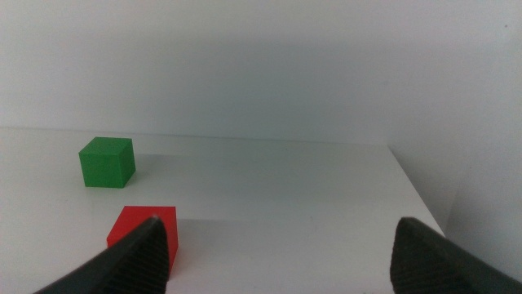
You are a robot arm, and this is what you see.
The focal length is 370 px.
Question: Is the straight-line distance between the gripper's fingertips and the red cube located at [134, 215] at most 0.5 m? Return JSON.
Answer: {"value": true}

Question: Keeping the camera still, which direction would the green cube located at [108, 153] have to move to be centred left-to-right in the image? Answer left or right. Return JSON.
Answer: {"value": "right"}

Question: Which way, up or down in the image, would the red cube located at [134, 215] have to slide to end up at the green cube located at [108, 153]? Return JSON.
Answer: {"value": "up"}

